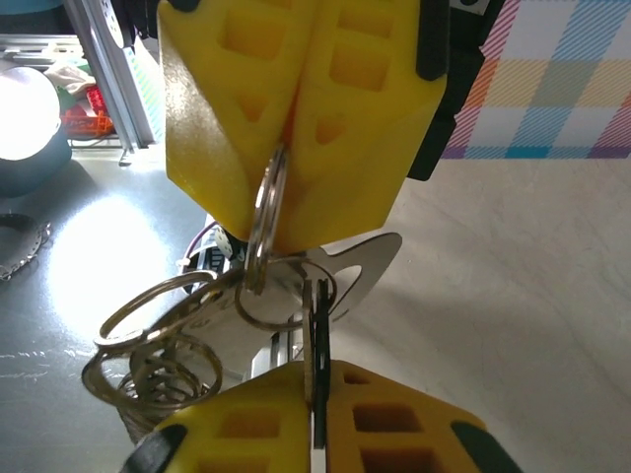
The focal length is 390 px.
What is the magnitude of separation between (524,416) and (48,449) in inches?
19.55

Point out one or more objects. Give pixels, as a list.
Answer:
- flat silver key (308, 340)
- keyring (264, 212)

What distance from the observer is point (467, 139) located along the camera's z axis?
757mm

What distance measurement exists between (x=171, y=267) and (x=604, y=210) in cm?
69.4

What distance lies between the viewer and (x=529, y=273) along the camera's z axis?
54.6 cm

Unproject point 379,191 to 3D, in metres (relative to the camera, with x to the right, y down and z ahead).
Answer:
(0.012, -0.008, 0.069)

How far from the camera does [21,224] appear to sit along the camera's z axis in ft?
1.928

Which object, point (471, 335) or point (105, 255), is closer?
point (471, 335)

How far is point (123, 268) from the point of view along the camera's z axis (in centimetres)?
54.0

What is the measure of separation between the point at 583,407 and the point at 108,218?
0.678 m

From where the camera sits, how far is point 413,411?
0.068 metres

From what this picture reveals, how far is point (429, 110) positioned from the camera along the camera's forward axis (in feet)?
0.216

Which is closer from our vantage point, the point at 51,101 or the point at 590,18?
the point at 51,101

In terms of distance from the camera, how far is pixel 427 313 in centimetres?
50.0

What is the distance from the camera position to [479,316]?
49.8cm

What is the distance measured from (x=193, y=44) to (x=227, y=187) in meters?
0.023

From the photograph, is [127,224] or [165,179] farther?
[165,179]

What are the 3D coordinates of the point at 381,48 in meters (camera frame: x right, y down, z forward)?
(0.012, -0.033, 0.067)
